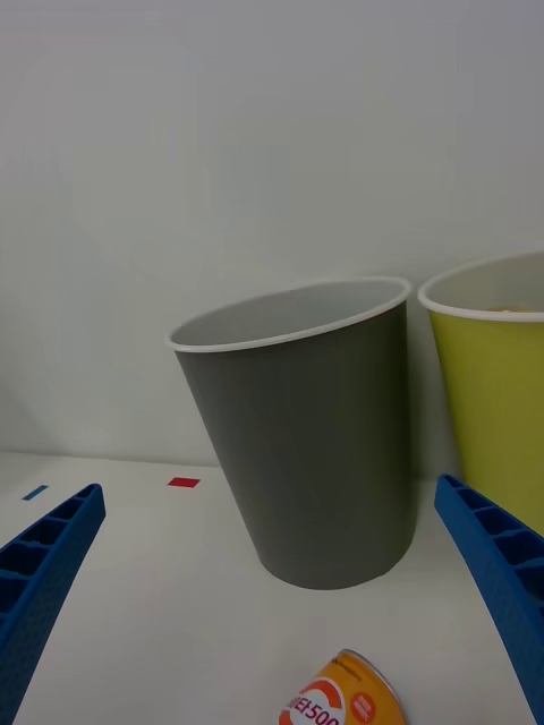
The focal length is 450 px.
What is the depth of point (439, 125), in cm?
35.4
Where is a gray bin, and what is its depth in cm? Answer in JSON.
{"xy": [307, 436], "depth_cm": 31.9}
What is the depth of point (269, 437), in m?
0.325
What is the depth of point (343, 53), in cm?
36.6
